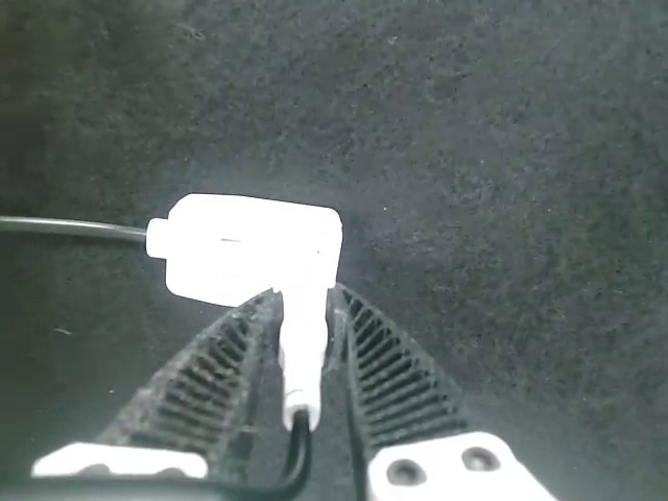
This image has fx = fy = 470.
<question>Depth-wise, the spot at pixel 223,193 or the slim white plug at 302,365: which comes first?
[1] the slim white plug at 302,365
[2] the spot at pixel 223,193</question>
<answer>[1] the slim white plug at 302,365</answer>
<question>The spot at pixel 507,29 is how far from the camera?
[1] 7 cm
[2] 13 cm</question>
<answer>[2] 13 cm</answer>
<question>Which of the spot at pixel 525,352 and the spot at pixel 619,129 is at the front, depth-wise?
[1] the spot at pixel 619,129
[2] the spot at pixel 525,352</question>
<answer>[1] the spot at pixel 619,129</answer>
